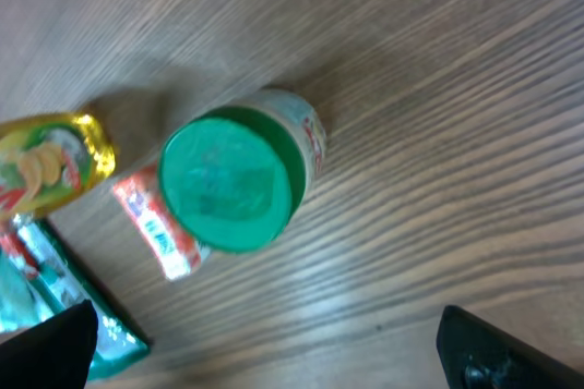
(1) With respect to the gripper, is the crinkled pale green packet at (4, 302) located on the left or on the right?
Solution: Left.
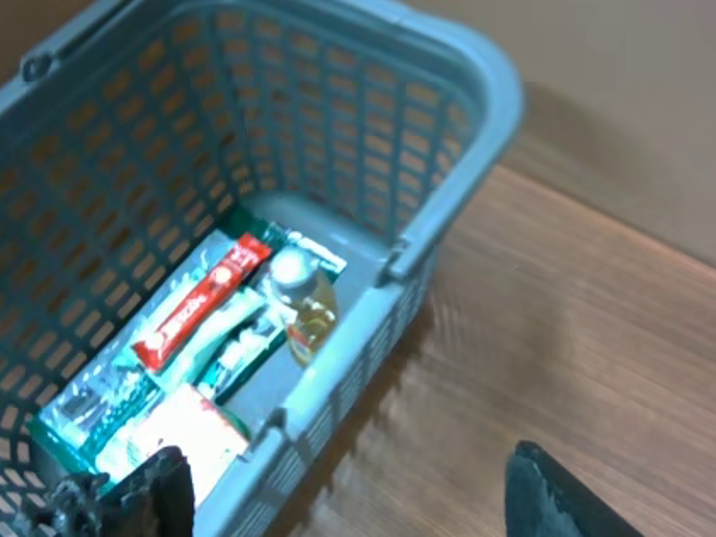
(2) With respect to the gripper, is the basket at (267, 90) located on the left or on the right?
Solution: Left.
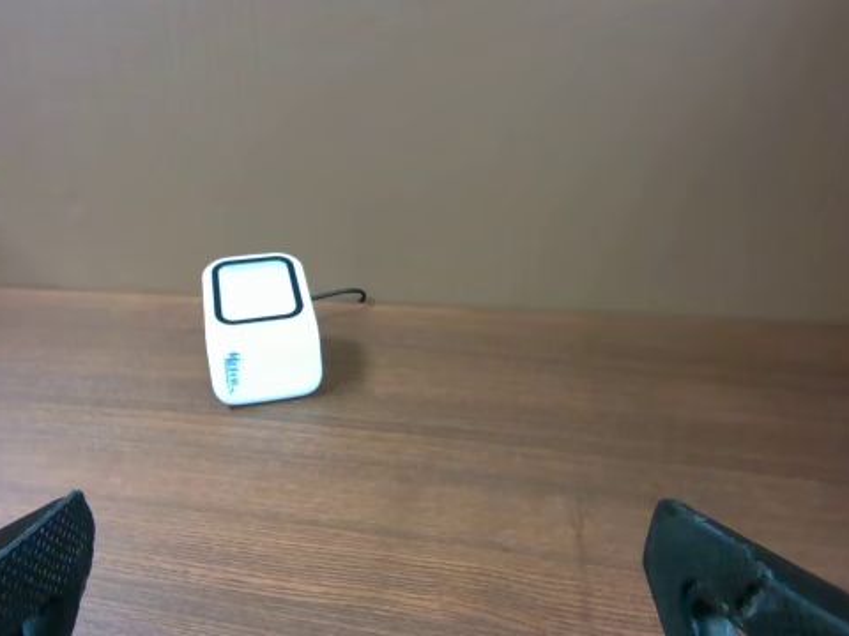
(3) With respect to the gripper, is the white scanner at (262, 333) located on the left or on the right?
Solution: Left.
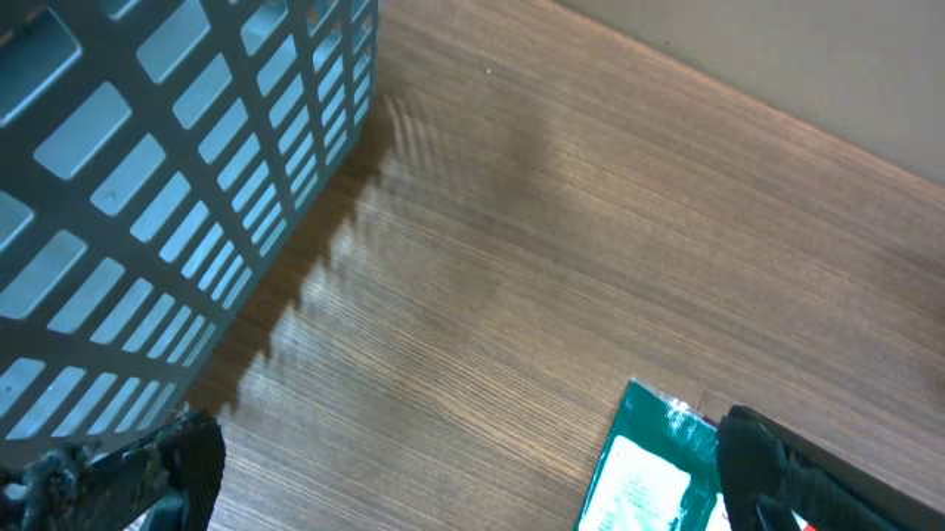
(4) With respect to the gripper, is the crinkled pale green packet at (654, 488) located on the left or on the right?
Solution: Right.
